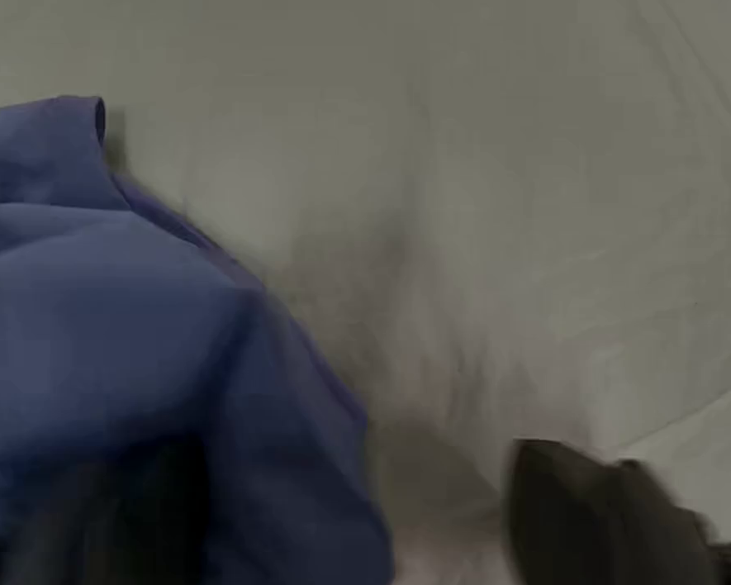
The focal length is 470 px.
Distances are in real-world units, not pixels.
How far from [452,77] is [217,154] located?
103 mm

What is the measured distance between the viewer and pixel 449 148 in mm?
162

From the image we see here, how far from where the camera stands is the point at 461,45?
19.6 cm

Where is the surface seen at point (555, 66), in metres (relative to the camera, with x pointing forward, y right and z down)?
(0.192, 0.090, -0.105)

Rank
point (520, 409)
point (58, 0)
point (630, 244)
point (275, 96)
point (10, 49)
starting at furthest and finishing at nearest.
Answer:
point (58, 0) > point (10, 49) > point (275, 96) > point (630, 244) > point (520, 409)

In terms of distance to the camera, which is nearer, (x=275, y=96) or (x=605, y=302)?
(x=605, y=302)

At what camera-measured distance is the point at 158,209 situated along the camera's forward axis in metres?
0.140

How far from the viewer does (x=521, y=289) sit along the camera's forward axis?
0.136 m

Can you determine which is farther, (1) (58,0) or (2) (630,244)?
(1) (58,0)

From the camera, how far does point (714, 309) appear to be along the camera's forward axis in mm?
136

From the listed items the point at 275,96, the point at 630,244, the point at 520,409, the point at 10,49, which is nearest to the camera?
the point at 520,409

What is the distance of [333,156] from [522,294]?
7.9 centimetres

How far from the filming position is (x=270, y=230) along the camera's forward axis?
5.63 inches

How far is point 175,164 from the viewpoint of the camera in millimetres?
154

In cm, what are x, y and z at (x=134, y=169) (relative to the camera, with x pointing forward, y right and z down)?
(15.3, -8.4, -4.3)

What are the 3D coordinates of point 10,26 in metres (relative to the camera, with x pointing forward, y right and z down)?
(0.211, -0.232, -0.162)

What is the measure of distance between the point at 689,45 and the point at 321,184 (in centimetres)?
25.1

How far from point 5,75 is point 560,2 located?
0.321 m

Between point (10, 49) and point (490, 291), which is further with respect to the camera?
point (10, 49)

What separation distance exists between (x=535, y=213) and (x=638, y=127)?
80 millimetres

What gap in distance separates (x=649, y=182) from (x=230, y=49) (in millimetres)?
190

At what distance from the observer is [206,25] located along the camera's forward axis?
0.201 meters

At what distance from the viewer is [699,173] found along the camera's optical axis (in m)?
0.163
